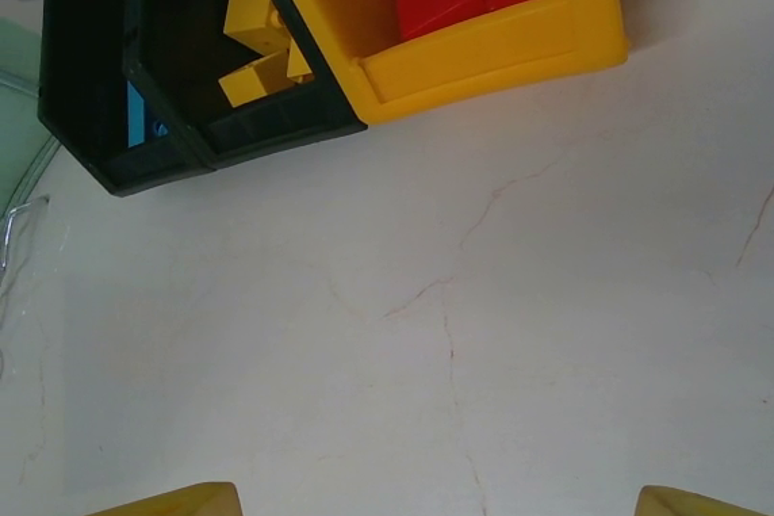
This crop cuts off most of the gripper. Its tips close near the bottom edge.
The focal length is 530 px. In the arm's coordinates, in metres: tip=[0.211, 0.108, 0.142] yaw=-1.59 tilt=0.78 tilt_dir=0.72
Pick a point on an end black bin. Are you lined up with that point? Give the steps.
End black bin: at (81, 103)
Spot straight below the gripper: (626, 432)
Gap right in the image ≈ -0.339 m
Gap up in the image ≈ 0.200 m
Image right, in the arm's axes = (cos(yaw), sin(yaw)) = (cos(-1.59), sin(-1.59)) = (-0.019, -1.000)
Image up, in the arm's axes = (-sin(yaw), cos(yaw)) = (1.000, -0.019)
Move = gap right × image right + gap up × image up = -0.339 × (-0.019, -1.000) + 0.200 × (1.000, -0.019) = (0.206, 0.335) m
Goal = tip + move = (0.211, 0.108) + (0.206, 0.335) = (0.417, 0.443) m
Distance to move = √(0.206² + 0.335²) = 0.393 m
Lined up (within 0.02 m)? 0.393 ≥ 0.02, so no
